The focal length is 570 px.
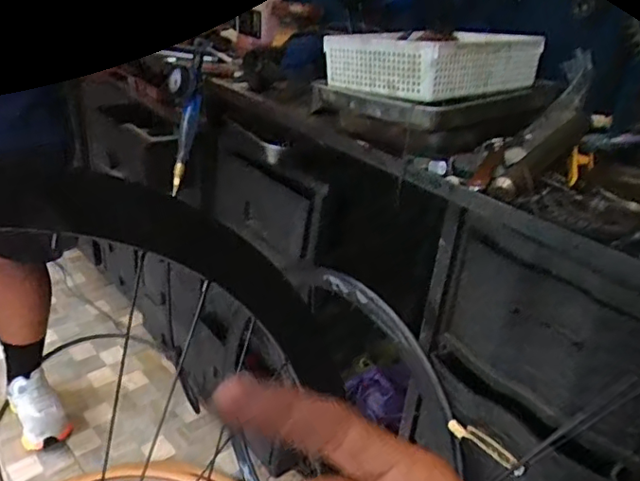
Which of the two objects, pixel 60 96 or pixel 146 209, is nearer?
pixel 60 96

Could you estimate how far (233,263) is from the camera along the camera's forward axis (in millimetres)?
1313

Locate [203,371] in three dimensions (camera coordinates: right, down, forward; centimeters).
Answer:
(-29.5, 33.0, 143.5)

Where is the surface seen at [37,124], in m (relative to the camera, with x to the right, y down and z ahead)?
(-0.528, -0.216, 1.063)

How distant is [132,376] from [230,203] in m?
0.678

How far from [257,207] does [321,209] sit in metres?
0.187

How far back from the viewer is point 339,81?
957 mm

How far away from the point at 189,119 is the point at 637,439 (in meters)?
0.970

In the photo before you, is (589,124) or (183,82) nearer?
(589,124)

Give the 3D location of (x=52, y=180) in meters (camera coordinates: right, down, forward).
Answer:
(-0.526, -0.118, 1.120)

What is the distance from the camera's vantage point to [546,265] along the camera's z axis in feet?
2.409

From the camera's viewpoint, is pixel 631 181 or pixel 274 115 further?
pixel 274 115

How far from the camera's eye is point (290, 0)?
4.661 feet

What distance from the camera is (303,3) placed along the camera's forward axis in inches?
55.22

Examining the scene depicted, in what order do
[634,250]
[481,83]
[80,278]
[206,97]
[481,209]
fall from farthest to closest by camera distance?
1. [80,278]
2. [206,97]
3. [481,83]
4. [481,209]
5. [634,250]

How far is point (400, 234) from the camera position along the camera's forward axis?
911 millimetres

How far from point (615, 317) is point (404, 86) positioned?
437mm

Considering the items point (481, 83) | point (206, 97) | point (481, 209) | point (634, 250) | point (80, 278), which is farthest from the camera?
point (80, 278)

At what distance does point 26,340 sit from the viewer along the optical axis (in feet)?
4.516

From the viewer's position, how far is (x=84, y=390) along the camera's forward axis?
1.580 meters

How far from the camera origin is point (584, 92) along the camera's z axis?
998mm

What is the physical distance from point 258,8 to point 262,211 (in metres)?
0.616

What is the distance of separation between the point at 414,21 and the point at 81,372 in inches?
50.67
